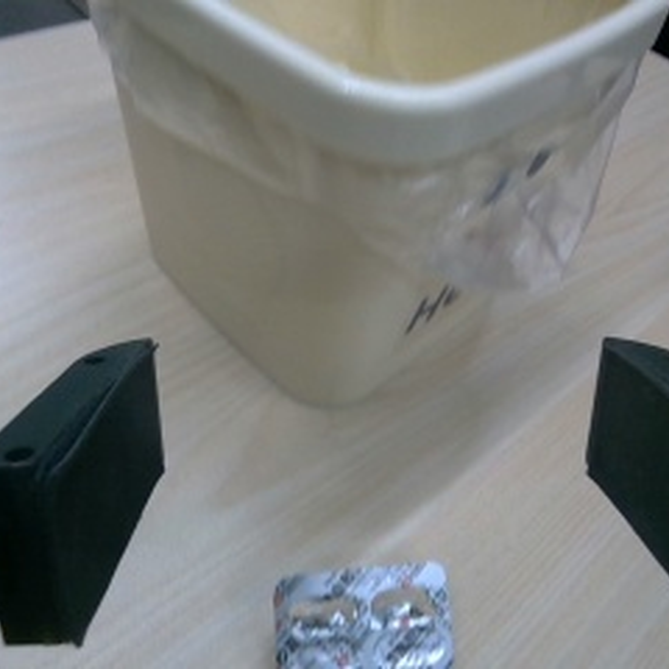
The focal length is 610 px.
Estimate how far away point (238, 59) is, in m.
0.15
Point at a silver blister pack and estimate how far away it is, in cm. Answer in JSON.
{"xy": [363, 617], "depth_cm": 19.3}
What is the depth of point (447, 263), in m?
0.19
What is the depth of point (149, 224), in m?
0.28
